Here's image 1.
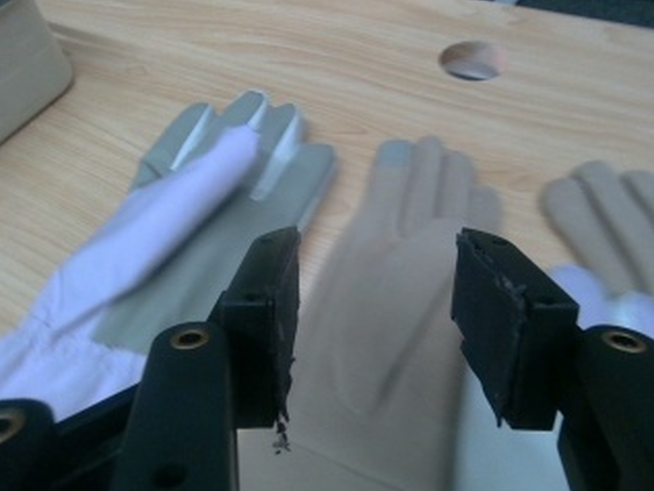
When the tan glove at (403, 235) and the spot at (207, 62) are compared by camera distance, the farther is the spot at (207, 62).
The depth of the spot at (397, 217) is 23.8 cm.
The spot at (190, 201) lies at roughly 21.9 cm from the camera.
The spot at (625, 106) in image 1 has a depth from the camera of 29.5 cm.
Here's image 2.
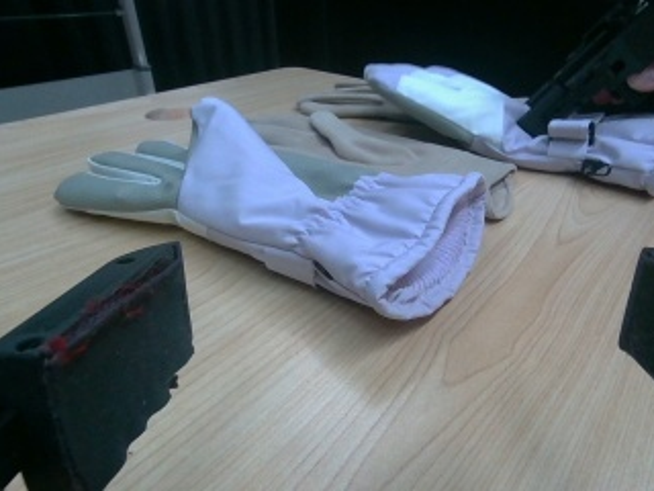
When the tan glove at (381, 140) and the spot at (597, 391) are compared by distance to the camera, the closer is the spot at (597, 391).
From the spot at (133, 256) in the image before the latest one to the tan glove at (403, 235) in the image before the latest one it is 13.2 cm.
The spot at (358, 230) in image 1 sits 24.7 cm from the camera.
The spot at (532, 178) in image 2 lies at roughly 31.5 cm from the camera.
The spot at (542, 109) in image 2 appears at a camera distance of 32.7 cm.
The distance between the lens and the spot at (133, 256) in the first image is 21.2 cm.
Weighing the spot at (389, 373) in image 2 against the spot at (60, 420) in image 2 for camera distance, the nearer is the spot at (60, 420) in image 2.
